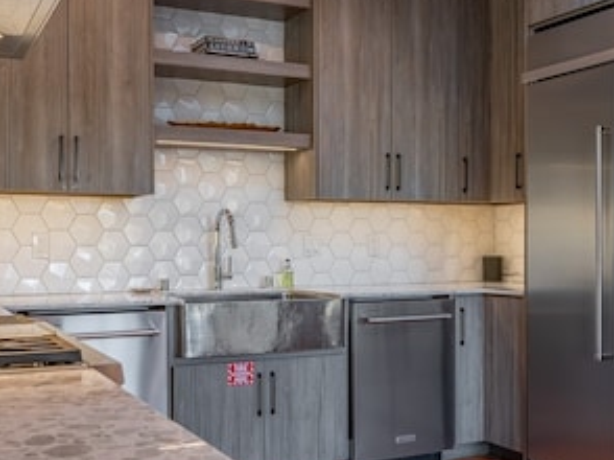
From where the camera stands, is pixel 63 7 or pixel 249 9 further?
pixel 249 9

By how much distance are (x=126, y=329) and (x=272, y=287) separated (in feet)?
3.50

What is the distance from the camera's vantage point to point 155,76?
12.6ft

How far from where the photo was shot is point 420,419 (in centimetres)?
394

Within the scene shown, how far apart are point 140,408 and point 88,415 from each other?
0.28 ft

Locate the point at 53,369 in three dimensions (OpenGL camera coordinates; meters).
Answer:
(-0.50, -0.28, -1.53)

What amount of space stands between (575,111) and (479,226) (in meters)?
1.35

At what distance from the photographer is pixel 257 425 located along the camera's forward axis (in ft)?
11.6

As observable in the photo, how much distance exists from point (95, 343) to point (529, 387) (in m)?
2.08

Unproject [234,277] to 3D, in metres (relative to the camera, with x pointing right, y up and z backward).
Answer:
(-0.38, -0.25, -4.08)

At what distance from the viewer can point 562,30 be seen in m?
3.74

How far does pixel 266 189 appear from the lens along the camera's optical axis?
4.20m

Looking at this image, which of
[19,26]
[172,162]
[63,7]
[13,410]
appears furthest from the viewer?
[172,162]

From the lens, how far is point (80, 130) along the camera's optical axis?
3.40 meters

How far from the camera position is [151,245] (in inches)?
152

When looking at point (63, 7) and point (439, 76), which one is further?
point (439, 76)

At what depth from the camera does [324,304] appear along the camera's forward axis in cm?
368

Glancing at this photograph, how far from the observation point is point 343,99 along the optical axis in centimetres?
406

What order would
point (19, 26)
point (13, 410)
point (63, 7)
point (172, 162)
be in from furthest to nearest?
1. point (172, 162)
2. point (63, 7)
3. point (19, 26)
4. point (13, 410)

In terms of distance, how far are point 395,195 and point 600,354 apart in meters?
1.32

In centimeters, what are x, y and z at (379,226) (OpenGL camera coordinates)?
(41, 2, -453)

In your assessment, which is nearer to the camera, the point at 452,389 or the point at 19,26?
the point at 19,26

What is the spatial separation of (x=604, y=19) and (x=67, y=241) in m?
2.60
